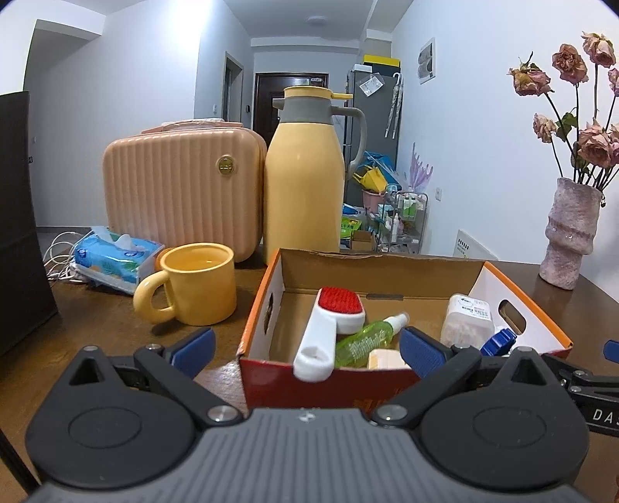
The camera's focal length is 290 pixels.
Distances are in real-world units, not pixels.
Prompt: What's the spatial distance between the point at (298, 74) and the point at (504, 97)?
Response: 387 centimetres

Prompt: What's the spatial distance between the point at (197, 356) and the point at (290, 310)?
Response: 27 centimetres

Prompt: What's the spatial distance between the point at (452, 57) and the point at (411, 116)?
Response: 93 centimetres

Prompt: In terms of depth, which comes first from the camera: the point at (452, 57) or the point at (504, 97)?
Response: The point at (504, 97)

